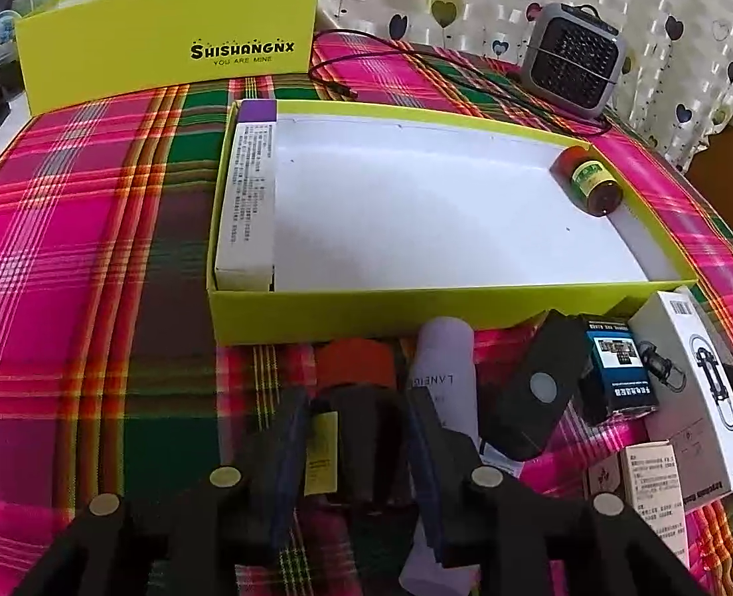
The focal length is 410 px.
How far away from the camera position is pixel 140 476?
0.390 feet

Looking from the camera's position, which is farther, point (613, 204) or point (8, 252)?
point (613, 204)

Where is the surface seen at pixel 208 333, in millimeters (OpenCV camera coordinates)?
(-66, 15, 160)

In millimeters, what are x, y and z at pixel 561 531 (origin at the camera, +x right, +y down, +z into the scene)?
(38, 45, 63)

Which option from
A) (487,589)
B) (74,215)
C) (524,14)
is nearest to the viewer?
(487,589)

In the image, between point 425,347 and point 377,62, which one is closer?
point 425,347

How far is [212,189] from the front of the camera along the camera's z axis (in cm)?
21.7

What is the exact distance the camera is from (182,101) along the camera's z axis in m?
0.282

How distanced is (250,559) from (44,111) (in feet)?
1.298

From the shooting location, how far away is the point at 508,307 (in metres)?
0.170

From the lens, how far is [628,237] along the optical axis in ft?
0.857

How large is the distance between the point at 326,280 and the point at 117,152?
7.06 inches

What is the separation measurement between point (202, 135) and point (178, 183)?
0.186 feet

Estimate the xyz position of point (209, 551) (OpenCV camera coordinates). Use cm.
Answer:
(-2.6, 4.3, 5.5)

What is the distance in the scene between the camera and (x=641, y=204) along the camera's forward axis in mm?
246

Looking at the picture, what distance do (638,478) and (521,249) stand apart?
0.146 meters

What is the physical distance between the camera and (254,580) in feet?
0.349

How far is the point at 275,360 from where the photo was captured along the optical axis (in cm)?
15.9

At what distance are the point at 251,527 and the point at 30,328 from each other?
0.155m

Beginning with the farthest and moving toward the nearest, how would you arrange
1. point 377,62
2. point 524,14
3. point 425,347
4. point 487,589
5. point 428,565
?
point 524,14, point 377,62, point 425,347, point 428,565, point 487,589

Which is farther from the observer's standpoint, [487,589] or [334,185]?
[334,185]

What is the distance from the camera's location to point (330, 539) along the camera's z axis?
0.120 metres

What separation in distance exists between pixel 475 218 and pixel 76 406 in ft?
0.748
